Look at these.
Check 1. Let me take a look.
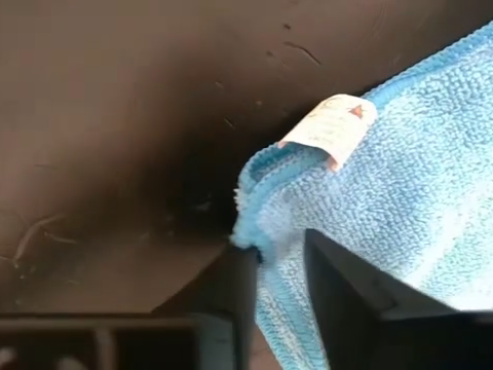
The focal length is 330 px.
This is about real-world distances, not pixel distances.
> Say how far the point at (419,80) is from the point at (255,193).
Roughly 6.1 centimeters.
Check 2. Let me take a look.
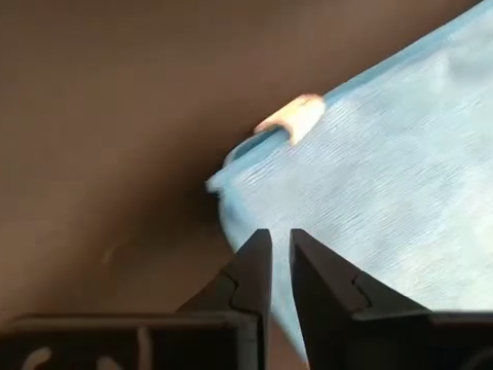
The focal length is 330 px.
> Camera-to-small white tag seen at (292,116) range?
The depth is 14.7 centimeters.
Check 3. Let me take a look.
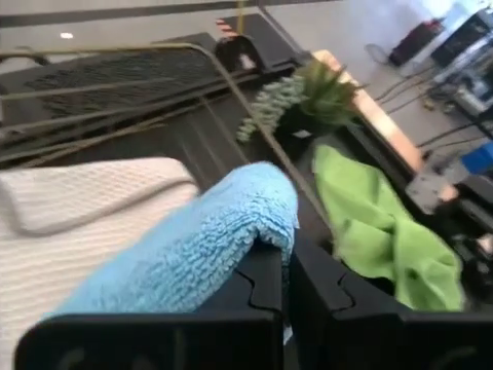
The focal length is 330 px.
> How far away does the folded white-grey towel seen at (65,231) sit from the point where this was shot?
Depth: 26.1 centimeters.
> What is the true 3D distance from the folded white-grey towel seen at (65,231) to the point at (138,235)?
5.5 centimeters or so.
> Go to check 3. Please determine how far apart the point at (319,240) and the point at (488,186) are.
19.2 centimeters
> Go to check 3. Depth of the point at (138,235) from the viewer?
Looks like 28.2 centimeters.
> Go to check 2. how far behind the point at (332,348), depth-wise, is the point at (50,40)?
I'd say 7.2 centimeters.
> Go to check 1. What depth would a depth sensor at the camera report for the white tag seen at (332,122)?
About 9.3 centimeters from the camera.
